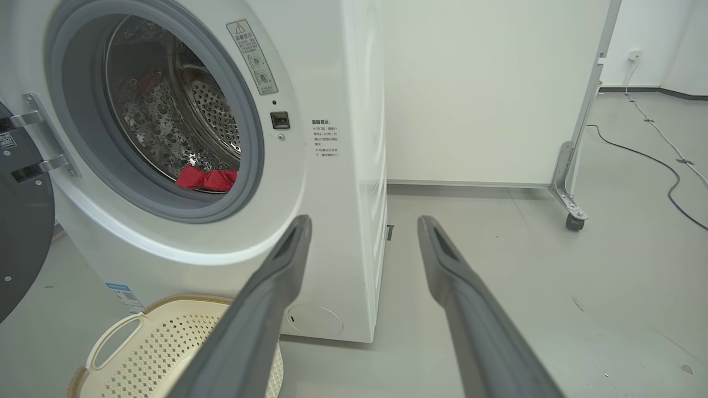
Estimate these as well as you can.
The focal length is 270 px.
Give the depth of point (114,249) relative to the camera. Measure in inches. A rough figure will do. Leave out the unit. 18
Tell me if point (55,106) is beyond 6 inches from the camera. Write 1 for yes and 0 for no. 1
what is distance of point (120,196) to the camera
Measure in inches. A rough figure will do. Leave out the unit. 17
